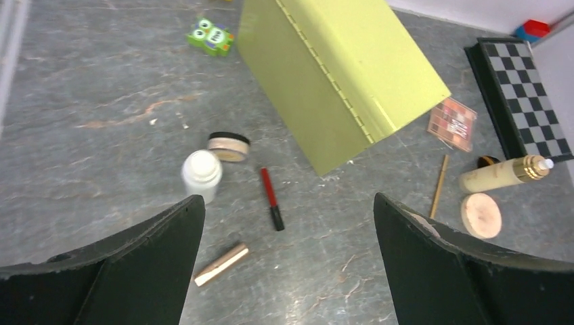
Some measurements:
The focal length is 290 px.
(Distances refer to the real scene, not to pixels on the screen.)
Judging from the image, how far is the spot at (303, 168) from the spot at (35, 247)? Approx. 37.7 cm.
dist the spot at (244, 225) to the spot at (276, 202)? Approx. 5.9 cm.
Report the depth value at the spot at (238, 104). Approx. 49.1 cm.
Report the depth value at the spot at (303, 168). Approx. 49.5 cm.
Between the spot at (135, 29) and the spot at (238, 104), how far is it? Approx. 20.6 cm.
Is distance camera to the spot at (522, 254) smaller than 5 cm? No.
